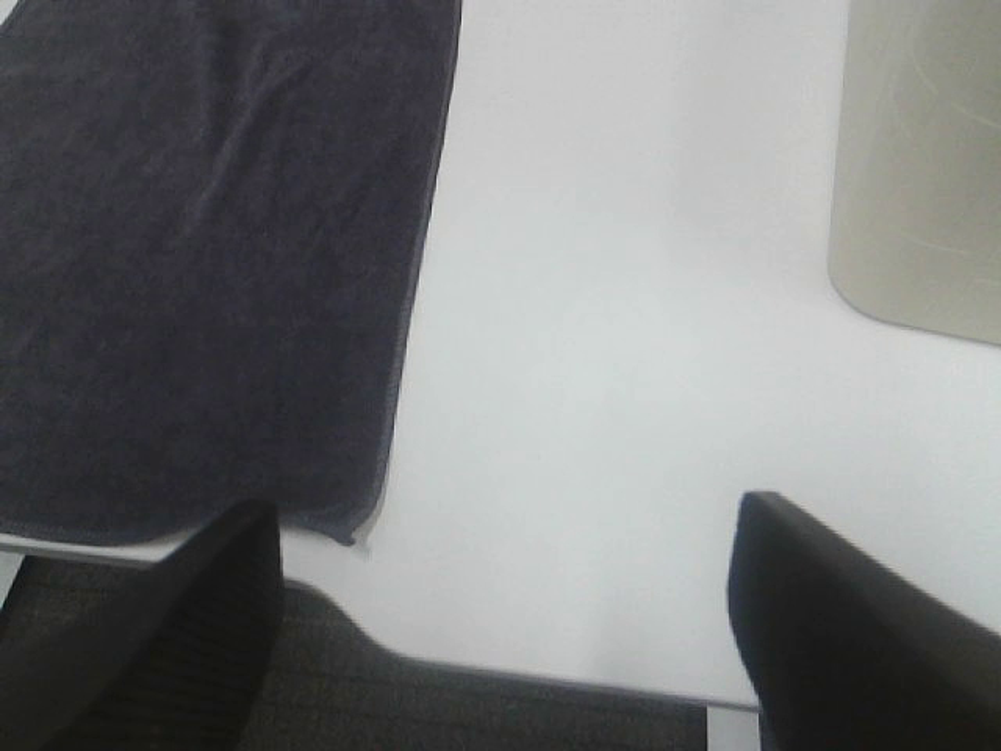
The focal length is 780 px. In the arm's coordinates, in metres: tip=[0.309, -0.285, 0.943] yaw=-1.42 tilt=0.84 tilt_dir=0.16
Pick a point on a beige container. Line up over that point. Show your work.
Beige container: pixel (915, 222)
Going straight down, the gripper lands at: (494, 674)
Gap right in the image ≈ 0.172 m
Gap up in the image ≈ 0.165 m
Image right, in the arm's axes = (cos(yaw), sin(yaw)) = (cos(-1.42), sin(-1.42)) = (0.150, -0.989)
Image up, in the arm's axes = (-sin(yaw), cos(yaw)) = (0.989, 0.150)
Move = gap right × image right + gap up × image up = 0.172 × (0.150, -0.989) + 0.165 × (0.989, 0.150) = (0.189, -0.145) m
Target = tip + move = (0.309, -0.285) + (0.189, -0.145) = (0.498, -0.430) m
Length of the move = √(0.189² + (-0.145)²) = 0.238 m
Lined up to begin with (within 0.02 m)? 0.238 ≥ 0.02, so no
